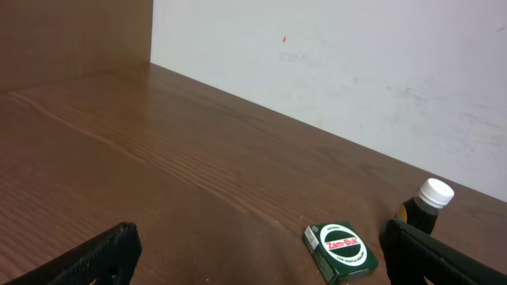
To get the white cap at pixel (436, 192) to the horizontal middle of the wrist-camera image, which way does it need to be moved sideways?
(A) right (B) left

(B)

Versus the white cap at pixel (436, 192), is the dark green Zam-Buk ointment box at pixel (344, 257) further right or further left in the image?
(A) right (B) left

(B)

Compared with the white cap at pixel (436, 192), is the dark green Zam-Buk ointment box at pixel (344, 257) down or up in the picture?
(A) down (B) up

(A)

